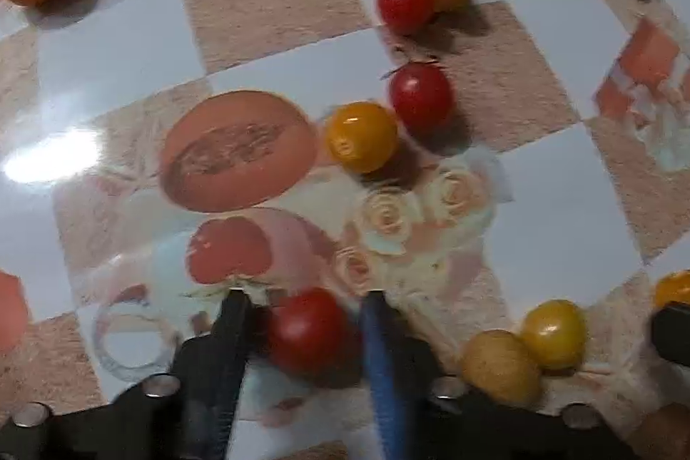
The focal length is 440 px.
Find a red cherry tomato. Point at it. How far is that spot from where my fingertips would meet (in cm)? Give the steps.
Where the fingertips would meet: pixel (305, 305), depth ≈ 13.1 cm
Red cherry tomato: pixel (422, 100), depth ≈ 13.2 cm
Ahead = object depth − fingertip depth = 13.2 − 13.1 = 0.1 cm
Right of the fingertips ≈ 3.7 cm
Down from the fingertips ≈ -6.3 cm
Total distance = √(ahead² + right² + down²) = √(0.1² + 3.7² + (-6.3)²) = 7.3 cm
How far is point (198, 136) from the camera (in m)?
0.14
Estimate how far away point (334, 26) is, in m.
0.16
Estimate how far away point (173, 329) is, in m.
0.12
